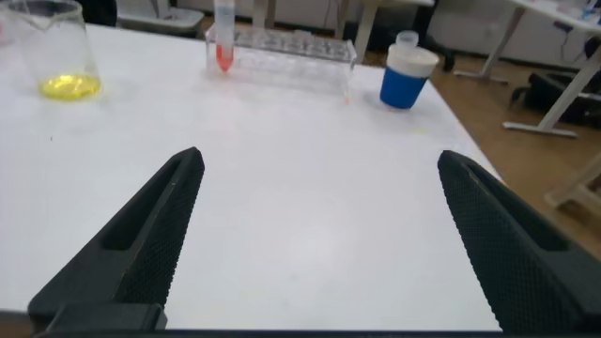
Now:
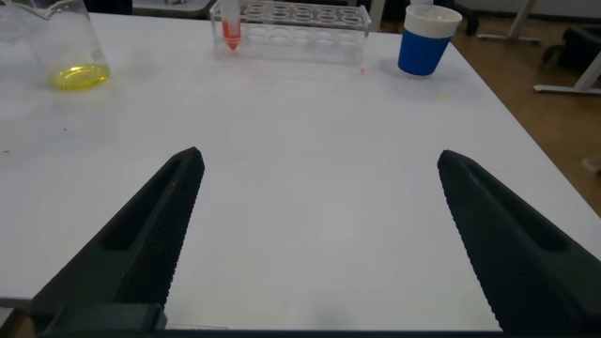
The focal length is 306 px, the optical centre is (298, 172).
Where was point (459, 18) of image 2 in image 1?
[437, 60]
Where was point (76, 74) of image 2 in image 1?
[66, 83]
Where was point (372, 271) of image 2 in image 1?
[349, 291]
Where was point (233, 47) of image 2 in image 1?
[225, 68]
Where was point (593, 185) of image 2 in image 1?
[556, 218]
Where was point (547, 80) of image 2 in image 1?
[515, 118]
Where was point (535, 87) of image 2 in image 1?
[504, 124]
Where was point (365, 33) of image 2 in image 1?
[351, 66]
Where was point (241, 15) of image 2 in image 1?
[235, 40]
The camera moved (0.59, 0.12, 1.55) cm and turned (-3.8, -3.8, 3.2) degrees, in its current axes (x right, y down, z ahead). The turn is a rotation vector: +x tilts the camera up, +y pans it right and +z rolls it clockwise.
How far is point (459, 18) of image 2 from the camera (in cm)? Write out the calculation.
Match in image 1: (437, 60)
Lens distortion: small
Corrected for the turn = (437, 60) rotated by (3.8, 3.8, -3.2) degrees = (459, 23)
Disparity in y = 23 - 18 = 5 px, too small to triangulate
Depth by eye: about 42.9 cm
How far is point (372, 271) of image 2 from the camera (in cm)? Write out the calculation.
Match in image 1: (349, 291)
Lens distortion: small
Corrected for the turn = (349, 291) rotated by (3.8, 3.8, -3.2) degrees = (375, 266)
Disparity in y = 266 - 271 = -5 px, too small to triangulate
Depth by eye: about 24.9 cm
